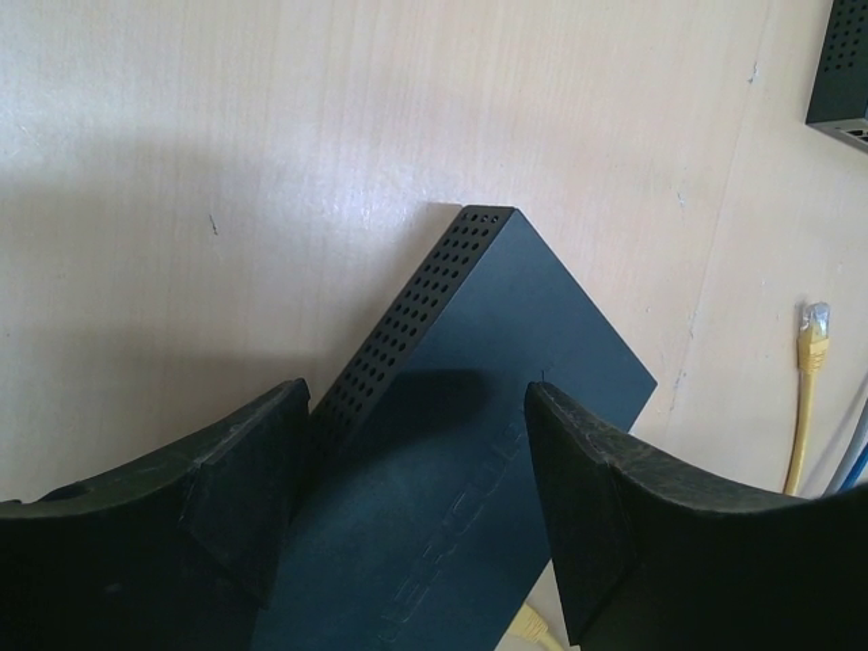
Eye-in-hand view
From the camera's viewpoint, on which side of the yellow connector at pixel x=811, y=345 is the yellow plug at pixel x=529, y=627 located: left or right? Left.
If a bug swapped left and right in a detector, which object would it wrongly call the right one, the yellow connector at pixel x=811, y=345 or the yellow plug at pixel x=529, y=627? The yellow plug.
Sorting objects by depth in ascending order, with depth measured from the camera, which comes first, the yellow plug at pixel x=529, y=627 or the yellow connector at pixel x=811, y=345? The yellow plug.
